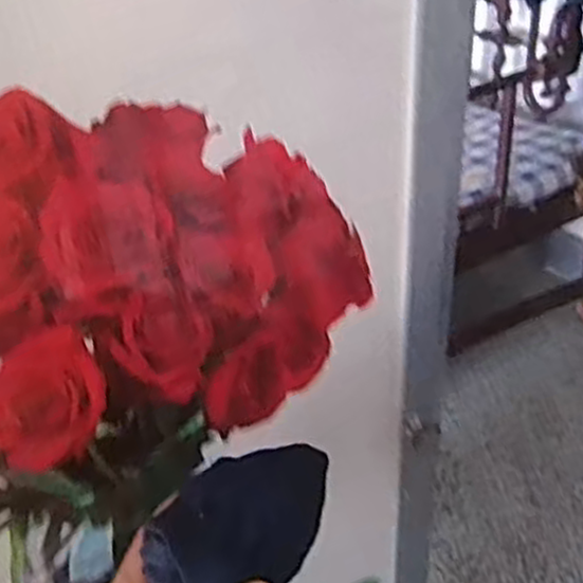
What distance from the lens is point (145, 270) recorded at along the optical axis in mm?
390

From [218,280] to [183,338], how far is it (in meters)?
0.04

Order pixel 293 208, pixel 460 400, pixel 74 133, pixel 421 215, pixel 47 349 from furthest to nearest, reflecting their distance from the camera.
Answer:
pixel 460 400, pixel 421 215, pixel 293 208, pixel 47 349, pixel 74 133

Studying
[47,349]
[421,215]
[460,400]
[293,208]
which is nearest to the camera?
[47,349]

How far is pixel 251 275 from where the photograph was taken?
1.403 feet

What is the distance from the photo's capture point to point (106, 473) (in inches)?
17.11

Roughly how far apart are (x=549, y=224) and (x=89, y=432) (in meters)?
2.61

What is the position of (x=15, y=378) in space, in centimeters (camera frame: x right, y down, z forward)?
(-13.1, 4.1, 37.6)

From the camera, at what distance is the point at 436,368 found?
0.54 metres

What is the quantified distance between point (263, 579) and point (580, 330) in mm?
2389

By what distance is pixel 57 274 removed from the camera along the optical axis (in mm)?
364

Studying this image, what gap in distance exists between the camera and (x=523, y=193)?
2174 mm

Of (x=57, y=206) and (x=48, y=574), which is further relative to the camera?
(x=48, y=574)

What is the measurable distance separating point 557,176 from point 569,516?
34.08 inches

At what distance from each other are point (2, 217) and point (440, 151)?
0.800 ft

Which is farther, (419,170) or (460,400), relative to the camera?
(460,400)

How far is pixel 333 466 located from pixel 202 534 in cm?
36.2

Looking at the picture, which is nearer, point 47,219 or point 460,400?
point 47,219

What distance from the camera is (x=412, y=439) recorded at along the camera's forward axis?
55.6 centimetres

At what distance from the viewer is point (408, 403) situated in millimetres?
549

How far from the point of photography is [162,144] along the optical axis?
36.3 cm

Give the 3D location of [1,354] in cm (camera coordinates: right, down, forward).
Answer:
(-13.4, 2.9, 36.6)

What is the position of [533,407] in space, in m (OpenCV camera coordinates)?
(0.694, 0.335, 2.378)
